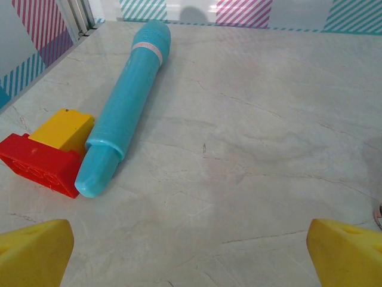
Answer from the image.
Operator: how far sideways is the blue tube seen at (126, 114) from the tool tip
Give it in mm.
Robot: 53 millimeters left
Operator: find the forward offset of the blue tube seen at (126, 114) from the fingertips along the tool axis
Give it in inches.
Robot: 4.8 inches
